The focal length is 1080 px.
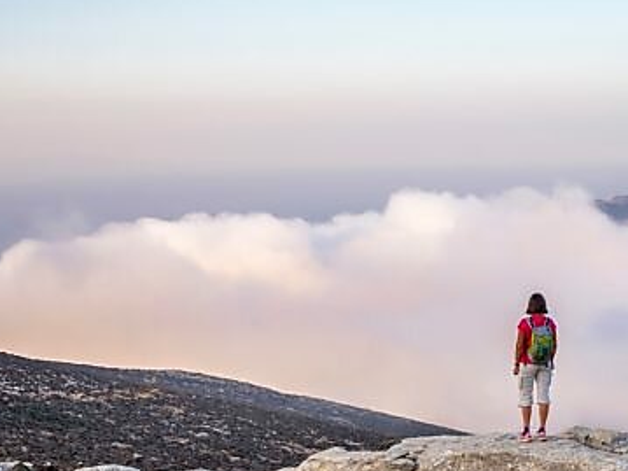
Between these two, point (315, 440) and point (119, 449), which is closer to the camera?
point (119, 449)

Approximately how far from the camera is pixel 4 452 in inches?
1490

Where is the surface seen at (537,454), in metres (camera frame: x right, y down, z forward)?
(4.27, 4.17, 20.40)

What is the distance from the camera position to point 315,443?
179 feet

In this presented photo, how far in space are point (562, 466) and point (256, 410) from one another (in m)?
42.9

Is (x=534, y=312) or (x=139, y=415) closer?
(x=534, y=312)

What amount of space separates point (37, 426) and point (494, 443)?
1149 inches

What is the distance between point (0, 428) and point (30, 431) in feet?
3.72

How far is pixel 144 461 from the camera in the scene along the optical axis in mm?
40479

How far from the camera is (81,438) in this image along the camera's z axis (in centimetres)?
4445

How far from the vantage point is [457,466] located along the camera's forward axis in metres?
20.4

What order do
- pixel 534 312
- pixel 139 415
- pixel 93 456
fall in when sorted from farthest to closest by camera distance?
pixel 139 415
pixel 93 456
pixel 534 312

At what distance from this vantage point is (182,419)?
53.8m

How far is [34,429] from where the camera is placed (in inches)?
1754

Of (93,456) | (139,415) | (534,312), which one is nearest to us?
(534,312)

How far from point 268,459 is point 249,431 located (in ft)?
26.1

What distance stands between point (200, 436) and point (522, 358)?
31.7 m

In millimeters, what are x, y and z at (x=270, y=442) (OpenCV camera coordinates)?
(-2064, 9798, 51517)

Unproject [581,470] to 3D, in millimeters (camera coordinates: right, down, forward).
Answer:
(4925, 4319, 19630)

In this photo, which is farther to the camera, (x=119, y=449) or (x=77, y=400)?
(x=77, y=400)

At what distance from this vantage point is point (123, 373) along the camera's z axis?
257 ft

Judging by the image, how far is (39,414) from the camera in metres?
48.9

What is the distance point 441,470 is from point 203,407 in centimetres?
3974
